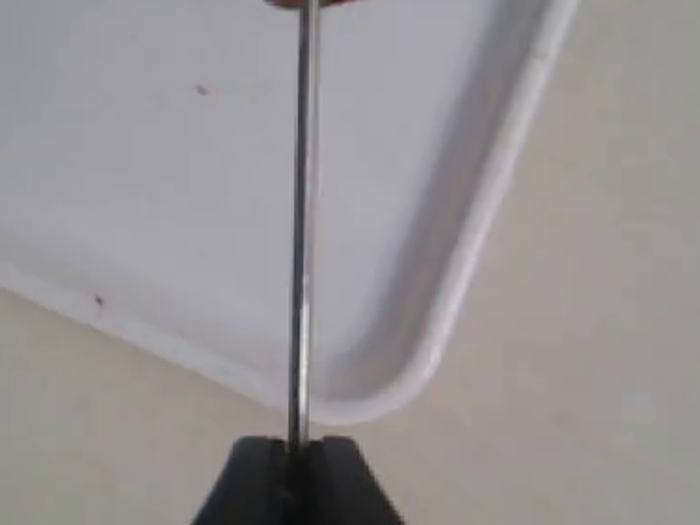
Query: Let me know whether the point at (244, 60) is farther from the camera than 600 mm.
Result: No.
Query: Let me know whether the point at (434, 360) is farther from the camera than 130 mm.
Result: Yes.
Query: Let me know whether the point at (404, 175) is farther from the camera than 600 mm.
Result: No.
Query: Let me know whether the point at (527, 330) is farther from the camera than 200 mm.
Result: Yes.
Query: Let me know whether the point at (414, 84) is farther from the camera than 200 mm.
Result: Yes.
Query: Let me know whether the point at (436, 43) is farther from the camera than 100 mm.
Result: Yes.
